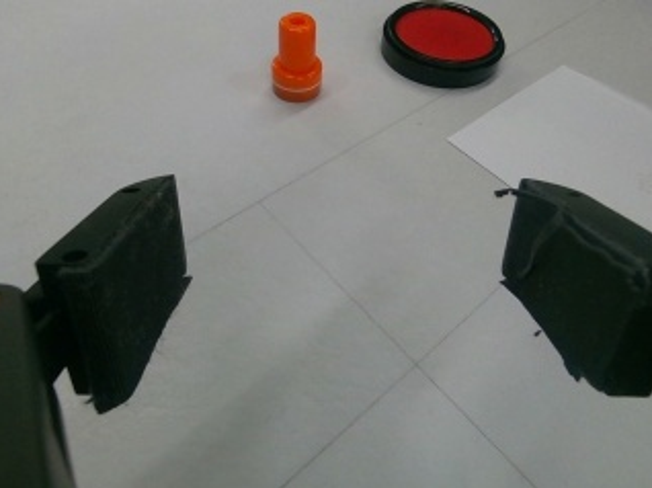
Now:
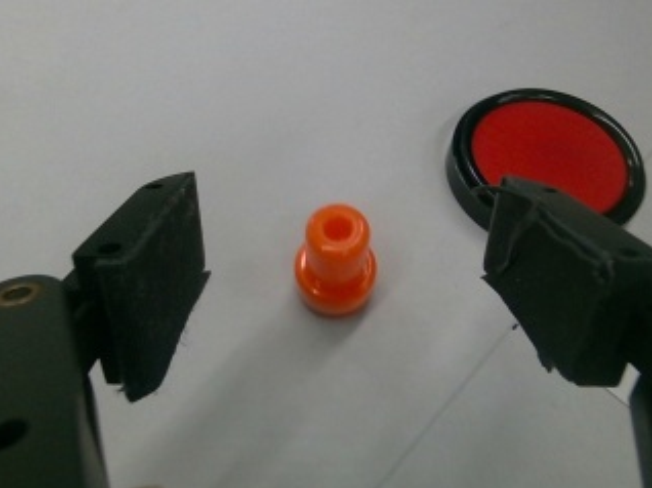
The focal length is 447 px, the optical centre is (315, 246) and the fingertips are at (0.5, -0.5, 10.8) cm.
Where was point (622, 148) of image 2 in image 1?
[492, 33]
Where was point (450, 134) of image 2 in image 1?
[382, 23]
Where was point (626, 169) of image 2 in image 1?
[493, 42]
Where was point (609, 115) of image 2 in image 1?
[488, 18]
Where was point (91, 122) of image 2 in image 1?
out of view
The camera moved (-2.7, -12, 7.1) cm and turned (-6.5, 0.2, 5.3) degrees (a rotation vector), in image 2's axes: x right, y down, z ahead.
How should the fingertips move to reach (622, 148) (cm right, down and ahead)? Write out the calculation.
In image 1: (492, 33)
Lens distortion: small
Without the rotation = (492, 33) rotated by (6.5, -0.2, -5.3) degrees = (478, -50)
Parallax in y = -50 - 148 = -198 px
Pixels from centre = -50 - 246 = -296 px
Depth = (focal length * move down - pixels from centre * move ahead) / parallax = (447 * (-12) - (-296) * 7.1) / (-198) = (-5364 - (-2101.6)) / (-198) = -3262.4 / (-198) = 16.5 cm
Right of the camera = (x - centre x) * depth / focal length = (622 - 315) * 16.5 / 447 = 11.3 cm
Down from the camera = (y - centre y) * depth / focal length = (148 - 246) * 16.5 / 447 = -3.6 cm
Offset = (right, down, depth) - fingertips = (11.3, -3.6, 16.5) - (0.5, -0.5, 10.8) = (10.8, -3.1, 5.7) cm
Between the fingers? no
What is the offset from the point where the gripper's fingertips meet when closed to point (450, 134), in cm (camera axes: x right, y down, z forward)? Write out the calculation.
In image 1: (382, 23)
Lens distortion: small
Without the rotation = (382, 23) rotated by (6.5, -0.2, -5.3) degrees = (360, -50)
Parallax in y = -50 - 134 = -184 px
Pixels from centre = -50 - 246 = -296 px
Depth = (focal length * move down - pixels from centre * move ahead) / parallax = (447 * (-12) - (-296) * 7.1) / (-184) = (-5364 - (-2101.6)) / (-184) = -3262.4 / (-184) = 17.7 cm
Right of the camera = (x - centre x) * depth / focal length = (450 - 315) * 17.7 / 447 = 5.3 cm
Down from the camera = (y - centre y) * depth / focal length = (134 - 246) * 17.7 / 447 = -4.4 cm
Offset = (right, down, depth) - fingertips = (5.3, -4.4, 17.7) - (0.5, -0.5, 10.8) = (4.8, -3.9, 6.9) cm
Between the fingers? no
